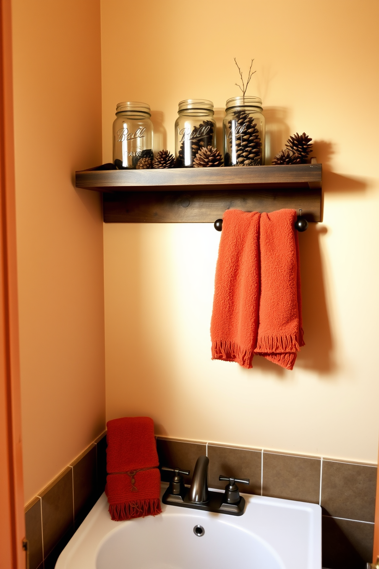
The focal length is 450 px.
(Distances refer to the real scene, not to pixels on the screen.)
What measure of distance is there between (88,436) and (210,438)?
0.40 m

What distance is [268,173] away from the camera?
118cm

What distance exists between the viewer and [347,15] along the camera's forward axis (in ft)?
4.07

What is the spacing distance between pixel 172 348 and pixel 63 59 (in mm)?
918

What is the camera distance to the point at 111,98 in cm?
145

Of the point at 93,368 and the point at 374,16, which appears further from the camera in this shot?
the point at 93,368

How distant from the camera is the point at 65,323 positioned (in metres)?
1.29

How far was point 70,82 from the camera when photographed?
4.18ft

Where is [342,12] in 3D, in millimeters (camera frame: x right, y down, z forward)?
(423, -754, 1242)

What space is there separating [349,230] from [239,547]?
0.97m

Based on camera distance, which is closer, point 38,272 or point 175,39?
point 38,272

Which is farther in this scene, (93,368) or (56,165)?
(93,368)

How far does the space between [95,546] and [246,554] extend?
0.43m

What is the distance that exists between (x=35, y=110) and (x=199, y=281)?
68cm

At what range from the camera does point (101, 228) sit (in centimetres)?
150

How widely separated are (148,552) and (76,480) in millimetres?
300

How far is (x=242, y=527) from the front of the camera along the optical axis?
129cm

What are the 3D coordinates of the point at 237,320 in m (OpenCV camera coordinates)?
(0.14, 0.11, 1.31)

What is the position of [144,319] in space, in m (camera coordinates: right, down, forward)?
(-0.15, 0.12, 1.50)

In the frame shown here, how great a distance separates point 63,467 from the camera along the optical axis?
1.30 meters

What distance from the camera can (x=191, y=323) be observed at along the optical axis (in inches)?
57.5
